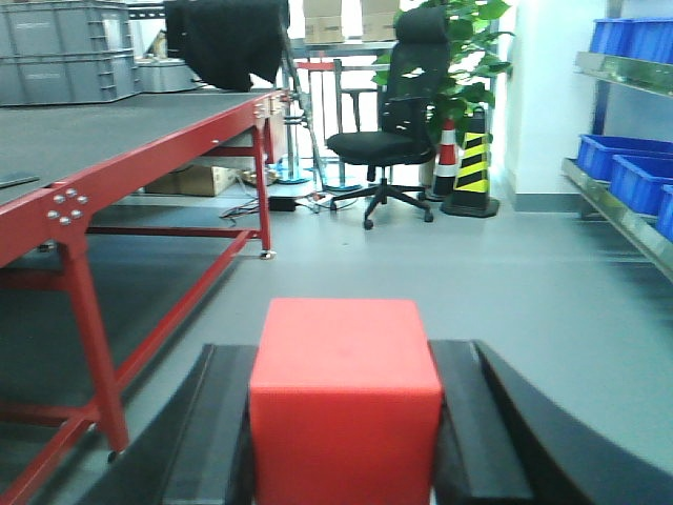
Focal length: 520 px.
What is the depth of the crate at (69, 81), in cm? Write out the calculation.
Real span ≈ 20.0 cm
Endpoints: (68, 56), (70, 102)
Span in pixels = √((70 − 68)² + (102 − 56)²) = 46 px
Distance from the camera = focal length × real span ÷ span in pixels = 520 × 20.0 ÷ 46 = 226.1 cm
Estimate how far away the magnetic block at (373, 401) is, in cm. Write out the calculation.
Real span ≈ 3.2 cm
Endpoints: (250, 401), (441, 401)
Span in pixels = 441 − 250 = 191 px
Distance from the camera = focal length × real span ÷ span in pixels = 520 × 3.2 ÷ 191 = 8.7 cm
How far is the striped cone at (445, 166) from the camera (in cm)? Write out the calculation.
Real span ≈ 43.9 cm
Endpoints: (438, 200), (454, 131)
Span in pixels = √((454 − 438)² + (200 − 131)²) = 71 px
Distance from the camera = focal length × real span ÷ span in pixels = 520 × 43.9 ÷ 71 = 321.5 cm
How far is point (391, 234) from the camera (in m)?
2.773
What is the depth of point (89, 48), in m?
2.275
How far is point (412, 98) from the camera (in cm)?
262.0
